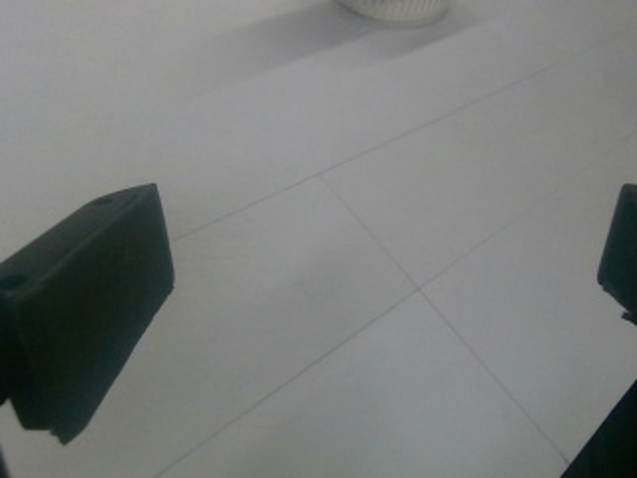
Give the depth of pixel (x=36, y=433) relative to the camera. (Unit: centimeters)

17.7 cm

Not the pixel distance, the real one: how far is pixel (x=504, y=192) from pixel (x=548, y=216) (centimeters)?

3.2 cm

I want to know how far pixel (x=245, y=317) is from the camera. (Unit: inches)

8.3 in

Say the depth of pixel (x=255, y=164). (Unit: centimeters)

26.4 cm

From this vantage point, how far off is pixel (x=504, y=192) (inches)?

10.9 in

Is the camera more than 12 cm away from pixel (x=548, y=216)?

yep

